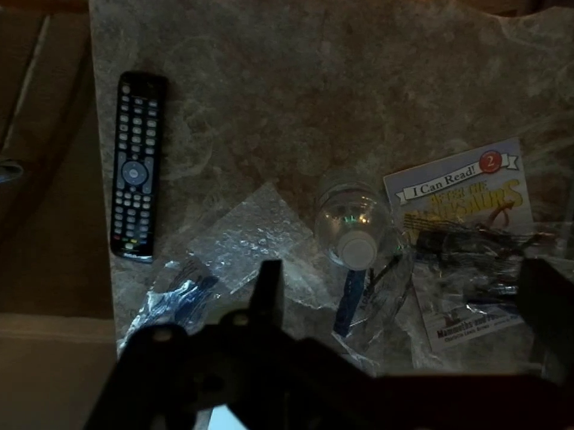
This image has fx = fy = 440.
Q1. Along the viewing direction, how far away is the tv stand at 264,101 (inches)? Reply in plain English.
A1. Roughly 19.0 inches.

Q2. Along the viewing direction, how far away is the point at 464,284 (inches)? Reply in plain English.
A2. Roughly 18.8 inches.

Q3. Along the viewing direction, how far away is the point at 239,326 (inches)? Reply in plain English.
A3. Roughly 4.4 inches.

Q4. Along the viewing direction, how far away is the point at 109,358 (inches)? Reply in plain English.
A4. Roughly 42.5 inches.

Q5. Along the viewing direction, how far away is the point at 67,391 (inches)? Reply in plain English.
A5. Roughly 39.1 inches.

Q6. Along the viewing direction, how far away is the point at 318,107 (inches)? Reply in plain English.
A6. Roughly 18.9 inches.

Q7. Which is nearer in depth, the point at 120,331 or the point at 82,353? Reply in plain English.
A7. Pretty sure it's the point at 120,331.

